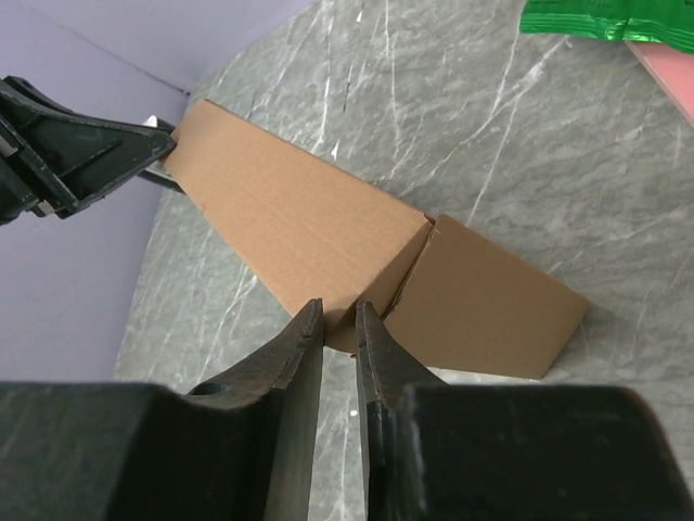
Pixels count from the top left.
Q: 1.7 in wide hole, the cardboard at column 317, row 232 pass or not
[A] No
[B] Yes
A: A
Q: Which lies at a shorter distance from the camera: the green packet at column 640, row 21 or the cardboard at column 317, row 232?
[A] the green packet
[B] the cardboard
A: B
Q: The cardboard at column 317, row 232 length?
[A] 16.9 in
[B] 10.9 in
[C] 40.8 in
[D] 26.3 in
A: B
